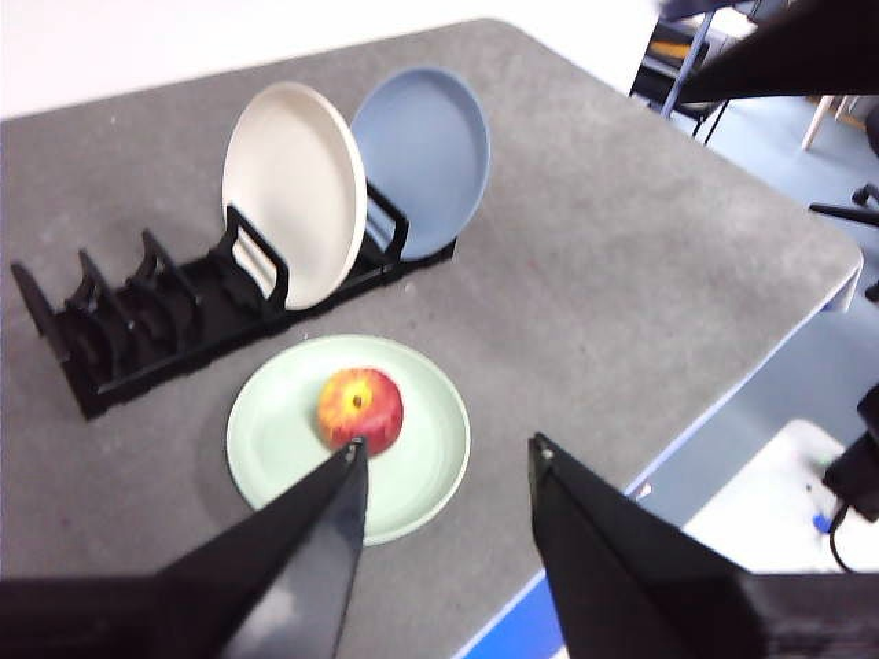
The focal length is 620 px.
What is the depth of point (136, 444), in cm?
51.1
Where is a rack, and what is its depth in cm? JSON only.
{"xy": [162, 330], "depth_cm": 56.7}
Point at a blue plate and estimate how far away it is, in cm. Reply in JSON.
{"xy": [419, 126], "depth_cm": 68.0}
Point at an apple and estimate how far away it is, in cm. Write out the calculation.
Position in the image: (359, 404)
Endpoints: (317, 412), (403, 412)
Apparent size = 403 - 317 = 86 px
True size ~ 6.9 cm
Depth = focal length * true size / apparent size = 620 * 6.9 / 86 = 49.7 cm
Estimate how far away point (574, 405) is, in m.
0.614
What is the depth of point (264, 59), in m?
0.960
